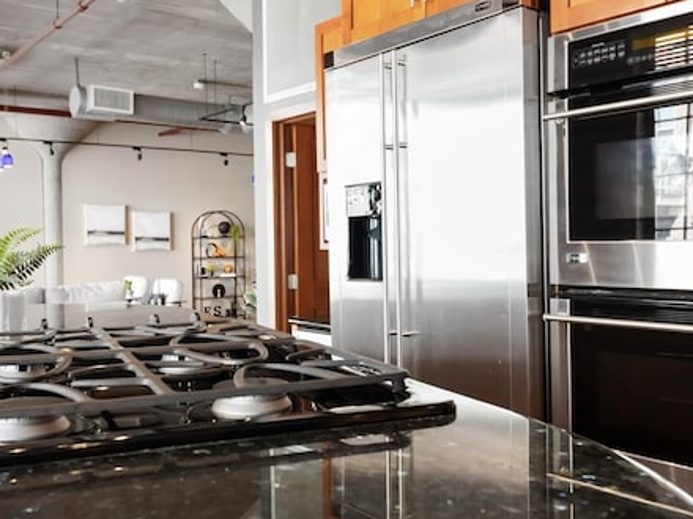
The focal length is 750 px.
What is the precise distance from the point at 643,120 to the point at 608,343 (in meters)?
0.57

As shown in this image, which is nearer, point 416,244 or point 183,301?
point 416,244

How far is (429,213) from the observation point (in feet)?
7.92

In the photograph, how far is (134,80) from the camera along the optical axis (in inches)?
321

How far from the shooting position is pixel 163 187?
10480mm

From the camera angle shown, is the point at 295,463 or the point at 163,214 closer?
the point at 295,463

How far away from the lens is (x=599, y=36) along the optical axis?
2.01m

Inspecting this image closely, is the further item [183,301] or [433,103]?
[183,301]

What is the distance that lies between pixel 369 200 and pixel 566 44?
0.87m

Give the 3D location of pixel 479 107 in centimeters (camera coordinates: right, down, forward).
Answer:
(39, -45, 224)

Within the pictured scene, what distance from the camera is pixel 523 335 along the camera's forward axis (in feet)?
6.94

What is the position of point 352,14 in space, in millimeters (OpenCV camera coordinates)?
(20, -922, 2834)

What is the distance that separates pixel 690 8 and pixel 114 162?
30.0ft

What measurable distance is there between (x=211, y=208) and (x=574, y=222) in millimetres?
9221

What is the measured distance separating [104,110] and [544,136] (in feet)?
19.7

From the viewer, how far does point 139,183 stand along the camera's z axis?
10265mm

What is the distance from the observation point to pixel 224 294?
1081 centimetres

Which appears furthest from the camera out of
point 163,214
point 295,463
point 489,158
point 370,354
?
point 163,214

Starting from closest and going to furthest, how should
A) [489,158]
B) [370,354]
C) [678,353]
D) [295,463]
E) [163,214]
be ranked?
[295,463]
[678,353]
[489,158]
[370,354]
[163,214]

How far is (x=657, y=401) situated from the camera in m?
1.88

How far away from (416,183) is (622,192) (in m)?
0.70

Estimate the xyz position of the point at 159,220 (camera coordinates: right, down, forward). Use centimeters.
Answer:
(-261, -54, 1040)

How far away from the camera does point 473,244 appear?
2.27 metres
